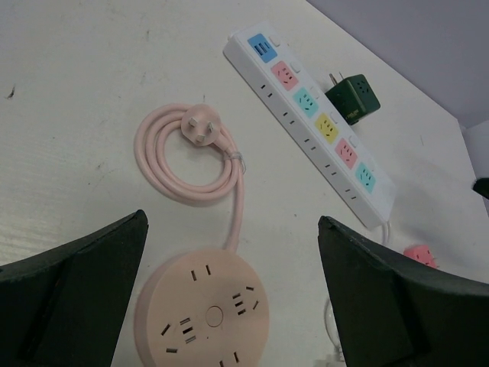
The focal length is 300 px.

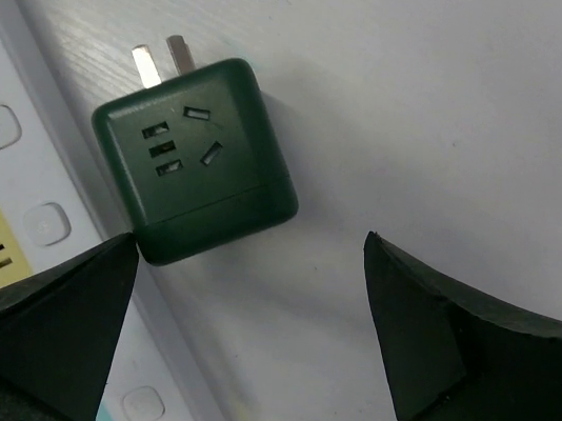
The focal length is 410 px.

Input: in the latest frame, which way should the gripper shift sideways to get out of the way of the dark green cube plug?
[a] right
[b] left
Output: a
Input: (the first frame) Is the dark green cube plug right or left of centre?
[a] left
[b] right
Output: b
